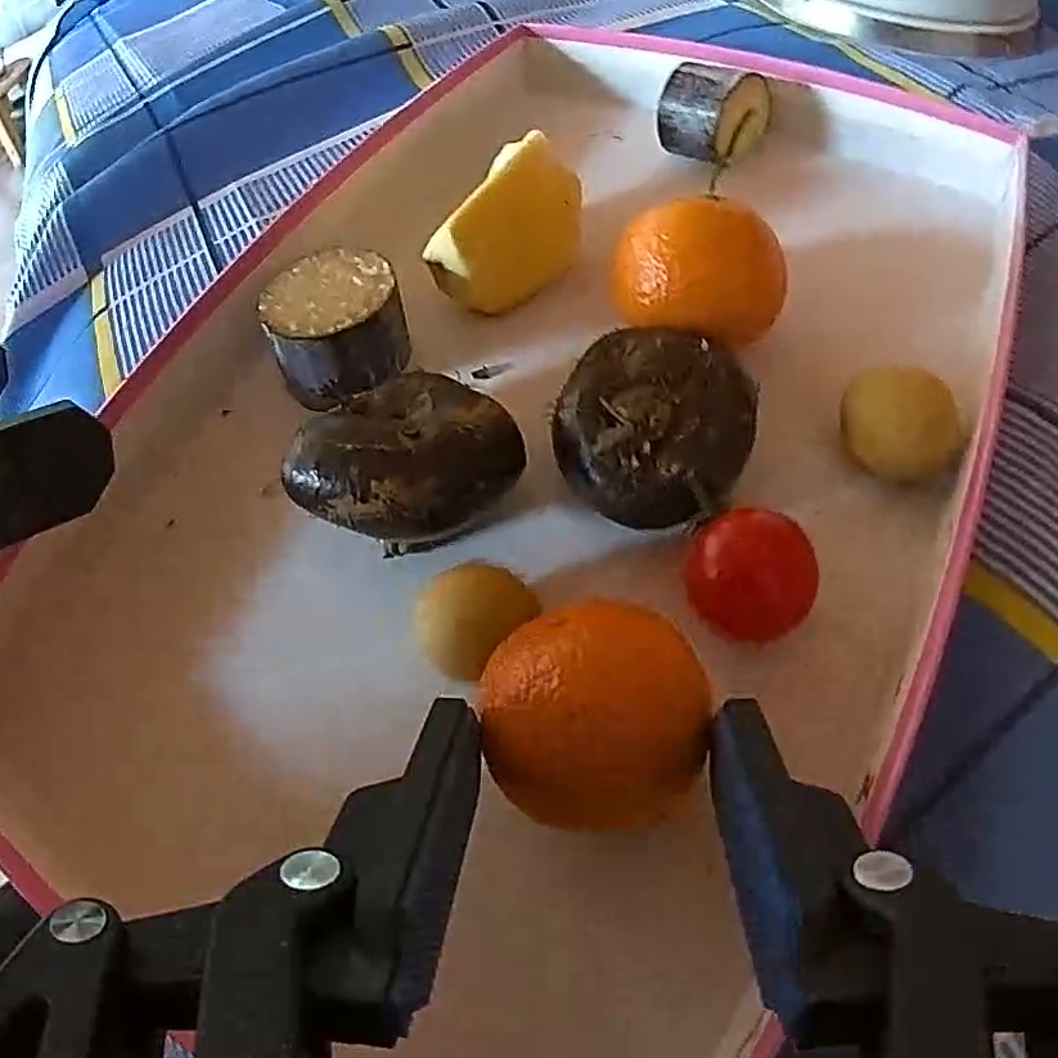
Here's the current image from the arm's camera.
> If the camera swivels sideways, in which direction, right or left, does the shallow pink-rimmed white box seen at [156, 699] get centred before it is lost?
left
> Turn the image a quarter turn counterclockwise. Which of the red tomato seen at [748, 572] or the yellow fruit wedge would then be further left?
the yellow fruit wedge
> Which side of the red tomato seen at [748, 572] needs a block so the yellow fruit wedge can't slide sideways into it, left or right, from the camera's view?
left
> If the red tomato seen at [748, 572] were moved to the other side of the yellow fruit wedge, which way would it travel in the picture, right or left?
left
> Subtracting the camera distance of the yellow fruit wedge from that of the orange seen at [598, 693], is the result negative or positive?
negative
